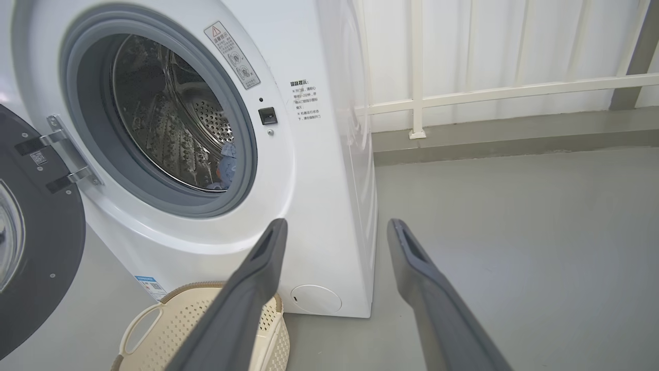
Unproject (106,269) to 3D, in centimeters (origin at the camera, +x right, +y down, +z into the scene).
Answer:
(-74.2, 28.4, 81.9)

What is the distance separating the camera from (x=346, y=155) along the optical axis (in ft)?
1.129

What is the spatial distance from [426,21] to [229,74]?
0.897 m

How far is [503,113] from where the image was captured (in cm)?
109.6

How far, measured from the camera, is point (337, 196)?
1.189 feet

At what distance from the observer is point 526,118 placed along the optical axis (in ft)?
3.603

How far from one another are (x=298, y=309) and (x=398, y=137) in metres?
0.839

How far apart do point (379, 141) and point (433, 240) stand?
1.787ft

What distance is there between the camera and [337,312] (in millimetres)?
517

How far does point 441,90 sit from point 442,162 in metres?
0.293

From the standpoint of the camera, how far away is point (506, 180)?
2.864 ft

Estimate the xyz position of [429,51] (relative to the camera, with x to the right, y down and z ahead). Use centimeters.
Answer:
(38.7, -51.2, 96.4)

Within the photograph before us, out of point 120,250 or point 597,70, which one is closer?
point 120,250

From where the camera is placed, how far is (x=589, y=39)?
2.859 ft

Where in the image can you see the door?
(36, 242)

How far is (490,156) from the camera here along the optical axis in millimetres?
1015

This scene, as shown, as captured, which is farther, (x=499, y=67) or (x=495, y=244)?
(x=499, y=67)

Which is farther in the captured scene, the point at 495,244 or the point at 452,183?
the point at 452,183

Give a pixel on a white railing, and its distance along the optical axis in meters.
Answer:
(489,92), 0.982 meters
